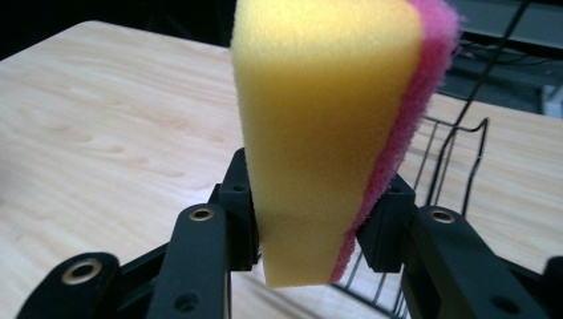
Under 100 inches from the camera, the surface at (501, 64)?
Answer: yes
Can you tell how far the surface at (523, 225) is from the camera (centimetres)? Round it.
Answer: That's 24 centimetres.
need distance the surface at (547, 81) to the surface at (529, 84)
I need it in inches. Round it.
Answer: Estimated: 4 inches.
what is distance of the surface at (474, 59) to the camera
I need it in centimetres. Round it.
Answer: Estimated at 153 centimetres.
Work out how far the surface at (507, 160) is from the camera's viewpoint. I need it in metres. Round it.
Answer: Looks like 0.28 metres.
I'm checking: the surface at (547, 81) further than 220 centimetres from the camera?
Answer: no
